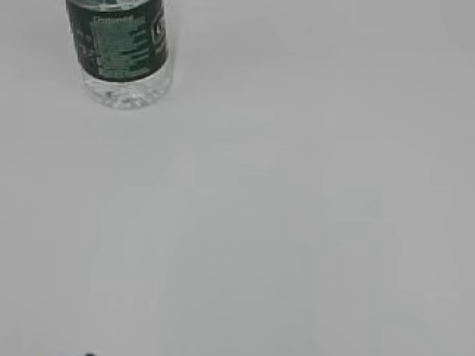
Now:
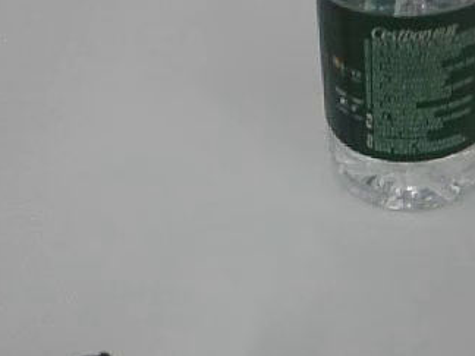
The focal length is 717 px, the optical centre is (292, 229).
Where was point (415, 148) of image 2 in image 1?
[124, 75]
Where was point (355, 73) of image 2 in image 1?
[88, 37]
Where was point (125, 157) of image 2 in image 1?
out of view
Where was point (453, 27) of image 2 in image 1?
[131, 16]
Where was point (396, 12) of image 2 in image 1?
[102, 9]
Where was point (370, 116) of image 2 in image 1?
[98, 59]
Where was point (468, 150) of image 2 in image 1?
[154, 74]
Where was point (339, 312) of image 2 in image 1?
[92, 160]
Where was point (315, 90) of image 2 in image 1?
[73, 40]
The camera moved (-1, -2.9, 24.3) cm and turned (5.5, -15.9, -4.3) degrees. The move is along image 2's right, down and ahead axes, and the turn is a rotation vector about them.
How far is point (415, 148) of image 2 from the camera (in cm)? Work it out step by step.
Same point in image 1: (124, 75)
Lens distortion: small
Without the rotation = (124, 75) rotated by (-5.5, 15.9, 4.3) degrees = (336, 145)
Shift in x = 336 - 415 = -79 px
Pixels from centre = 336 - 292 = 44 px
Depth = (focal length × move right - pixels from centre × move ahead) / shift = (717 × (-1) - 44 × 24.3) / (-79) = (-717 - 1069.2) / (-79) = -1786.2 / (-79) = 22.6 cm
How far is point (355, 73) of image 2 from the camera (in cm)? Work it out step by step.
Same point in image 1: (88, 37)
Lens distortion: small
Without the rotation = (88, 37) rotated by (-5.5, 15.9, 4.3) degrees = (306, 108)
Shift in x = 306 - 355 = -49 px
Pixels from centre = 306 - 292 = 14 px
Depth = (focal length × move right - pixels from centre × move ahead) / shift = (717 × (-1) - 14 × 24.3) / (-49) = (-717 - 340.2) / (-49) = -1057.2 / (-49) = 21.6 cm
